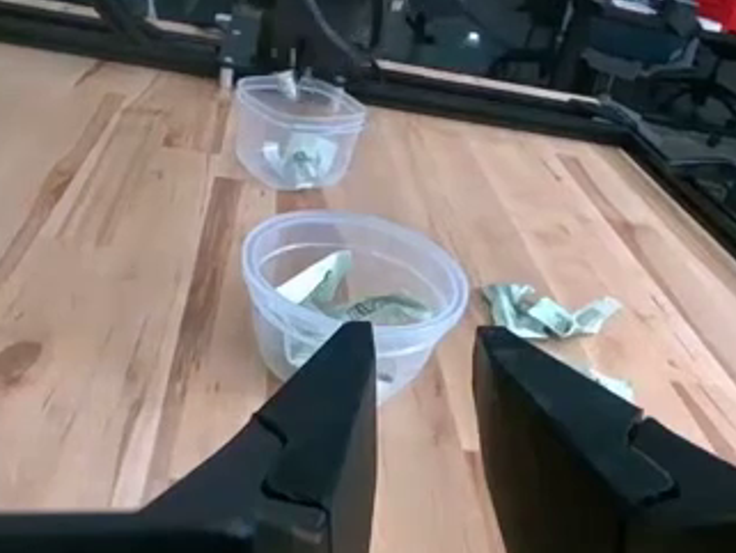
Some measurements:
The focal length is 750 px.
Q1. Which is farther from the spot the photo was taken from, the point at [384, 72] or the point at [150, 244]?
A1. the point at [384, 72]

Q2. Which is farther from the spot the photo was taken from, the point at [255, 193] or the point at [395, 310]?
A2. the point at [255, 193]

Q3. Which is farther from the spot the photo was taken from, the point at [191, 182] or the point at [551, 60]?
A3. the point at [551, 60]

